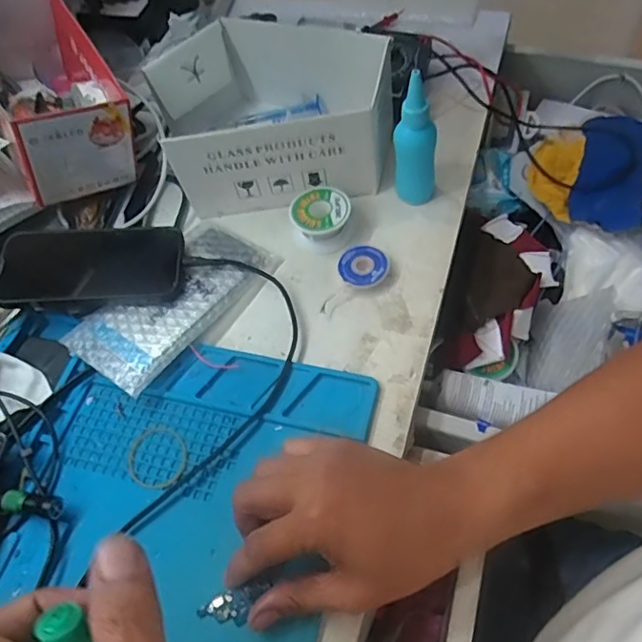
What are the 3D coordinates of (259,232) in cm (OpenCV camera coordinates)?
(-5.5, -8.1, 50.9)

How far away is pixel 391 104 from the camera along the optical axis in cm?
54.3

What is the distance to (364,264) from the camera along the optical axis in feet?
1.535

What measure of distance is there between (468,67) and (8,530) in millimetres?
575

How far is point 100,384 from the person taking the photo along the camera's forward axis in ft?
1.465

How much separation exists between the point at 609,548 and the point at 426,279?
28.7 cm

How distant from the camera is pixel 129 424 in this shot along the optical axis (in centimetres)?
42.7

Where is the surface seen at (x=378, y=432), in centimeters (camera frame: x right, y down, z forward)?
(4.2, 8.1, 40.1)

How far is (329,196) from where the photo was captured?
1.607 feet

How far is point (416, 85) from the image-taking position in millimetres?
419

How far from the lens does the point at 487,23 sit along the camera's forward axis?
63.1cm

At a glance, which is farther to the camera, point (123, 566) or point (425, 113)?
point (425, 113)

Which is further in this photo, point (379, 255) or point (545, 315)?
point (545, 315)

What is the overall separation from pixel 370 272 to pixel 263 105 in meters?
0.260

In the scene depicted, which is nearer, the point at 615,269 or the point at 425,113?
the point at 425,113

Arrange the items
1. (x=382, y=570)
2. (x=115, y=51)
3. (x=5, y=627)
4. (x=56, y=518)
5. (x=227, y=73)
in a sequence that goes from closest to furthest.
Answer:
(x=5, y=627)
(x=382, y=570)
(x=56, y=518)
(x=227, y=73)
(x=115, y=51)

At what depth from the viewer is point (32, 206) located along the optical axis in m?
0.506

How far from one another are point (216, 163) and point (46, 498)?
289 mm

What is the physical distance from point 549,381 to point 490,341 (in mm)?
60

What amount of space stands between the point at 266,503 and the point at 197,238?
26.8 centimetres

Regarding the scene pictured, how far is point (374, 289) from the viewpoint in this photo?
1.526 ft

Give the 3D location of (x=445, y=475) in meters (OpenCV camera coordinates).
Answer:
(0.076, 0.095, 0.337)

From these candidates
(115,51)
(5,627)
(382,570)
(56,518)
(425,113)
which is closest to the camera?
(5,627)
